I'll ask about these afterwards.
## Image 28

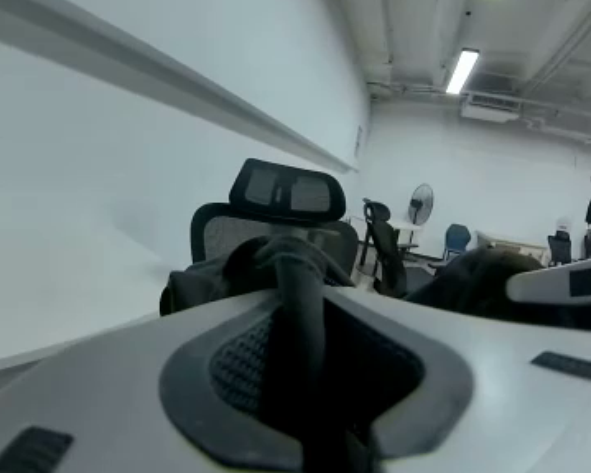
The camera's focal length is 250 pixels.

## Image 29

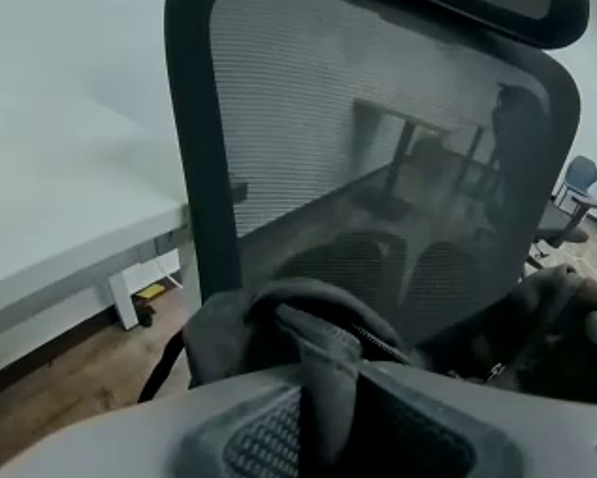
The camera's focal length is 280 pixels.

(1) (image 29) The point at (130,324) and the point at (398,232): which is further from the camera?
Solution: the point at (130,324)
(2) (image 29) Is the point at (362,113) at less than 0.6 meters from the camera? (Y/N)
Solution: Y
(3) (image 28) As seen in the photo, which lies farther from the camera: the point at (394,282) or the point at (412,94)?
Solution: the point at (412,94)
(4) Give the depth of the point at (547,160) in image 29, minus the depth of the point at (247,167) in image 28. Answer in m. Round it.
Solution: -0.4 meters
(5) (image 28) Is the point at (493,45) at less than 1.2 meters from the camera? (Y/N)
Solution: N
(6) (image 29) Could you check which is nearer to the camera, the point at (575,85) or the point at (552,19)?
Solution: the point at (552,19)
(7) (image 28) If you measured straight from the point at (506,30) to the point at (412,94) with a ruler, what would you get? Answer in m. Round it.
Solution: 2.0 meters
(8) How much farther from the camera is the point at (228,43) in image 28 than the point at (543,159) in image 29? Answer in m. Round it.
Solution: 0.6 meters
